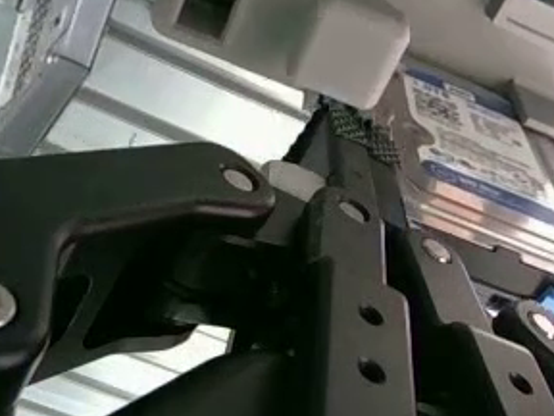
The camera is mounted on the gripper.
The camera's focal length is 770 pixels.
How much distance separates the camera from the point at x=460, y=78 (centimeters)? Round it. 36 centimeters
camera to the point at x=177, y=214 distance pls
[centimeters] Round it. 10 centimeters
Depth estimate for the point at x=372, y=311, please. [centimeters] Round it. 10 centimeters
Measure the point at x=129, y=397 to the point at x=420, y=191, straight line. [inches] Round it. 13 inches
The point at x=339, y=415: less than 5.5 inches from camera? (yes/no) yes
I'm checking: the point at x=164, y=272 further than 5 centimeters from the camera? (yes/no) yes
